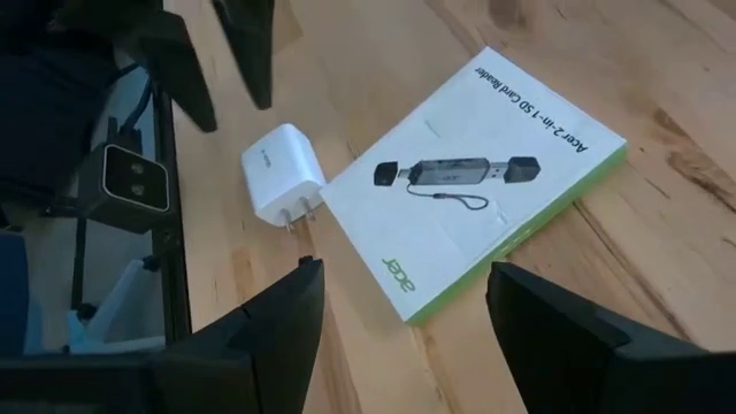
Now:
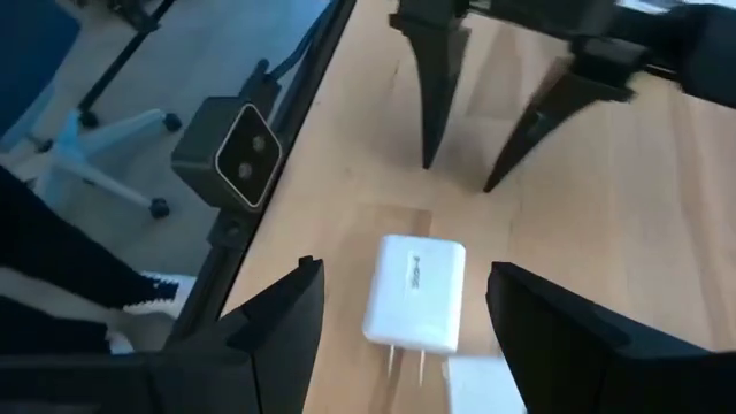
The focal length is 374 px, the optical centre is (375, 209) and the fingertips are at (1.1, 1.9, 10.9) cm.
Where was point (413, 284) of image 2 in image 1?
[267, 165]
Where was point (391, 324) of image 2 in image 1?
[268, 194]
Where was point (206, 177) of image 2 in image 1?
[113, 207]
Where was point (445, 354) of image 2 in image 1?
[316, 191]
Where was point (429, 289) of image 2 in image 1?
[278, 159]
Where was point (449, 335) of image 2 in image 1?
[304, 172]
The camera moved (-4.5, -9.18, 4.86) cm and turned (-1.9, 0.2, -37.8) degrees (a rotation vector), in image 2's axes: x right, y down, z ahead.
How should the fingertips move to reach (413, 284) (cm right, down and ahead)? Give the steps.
In image 1: (267, 165)
Lens distortion: small
With the camera's turn undone = (267, 165) rotated by (1.9, -0.2, 37.8) degrees = (319, 95)
Disparity in y = 95 − 284 = -189 px
Pixels from centre = 95 − 209 = -114 px
Depth = (focal length × move down − pixels from centre × move ahead) ÷ disparity = (374 × (-9.18) − (-114) × 4.86) ÷ (-189) = (-3433.32 − (-554.04)) ÷ (-189) = -2879.28 ÷ (-189) = 15.2 cm
Right of the camera = (x − centre x) × depth ÷ focal length = (413 − 375) × 15.2 ÷ 374 = 1.5 cm
Down from the camera = (y − centre y) × depth ÷ focal length = (284 − 209) × 15.2 ÷ 374 = 3.0 cm
From the fingertips = (right, down, depth) − fingertips = (1.5, 3.0, 15.2) − (1.1, 1.9, 10.9) = (0.4, 1.1, 4.3) cm
Between the fingers? no
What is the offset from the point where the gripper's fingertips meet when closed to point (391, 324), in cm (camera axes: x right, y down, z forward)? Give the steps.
In image 1: (268, 194)
Lens distortion: small
With the camera's turn undone = (268, 194) rotated by (1.9, -0.2, 37.8) degrees = (302, 119)
Disparity in y = 119 − 324 = -205 px
Pixels from centre = 119 − 209 = -90 px
Depth = (focal length × move down − pixels from centre × move ahead) ÷ disparity = (374 × (-9.18) − (-90) × 4.86) ÷ (-205) = (-3433.32 − (-437.4)) ÷ (-205) = -2995.92 ÷ (-205) = 14.6 cm
Right of the camera = (x − centre x) × depth ÷ focal length = (391 − 375) × 14.6 ÷ 374 = 0.6 cm
Down from the camera = (y − centre y) × depth ÷ focal length = (324 − 209) × 14.6 ÷ 374 = 4.5 cm
From the fingertips = (right, down, depth) − fingertips = (0.6, 4.5, 14.6) − (1.1, 1.9, 10.9) = (-0.5, 2.6, 3.7) cm
Between the fingers? no
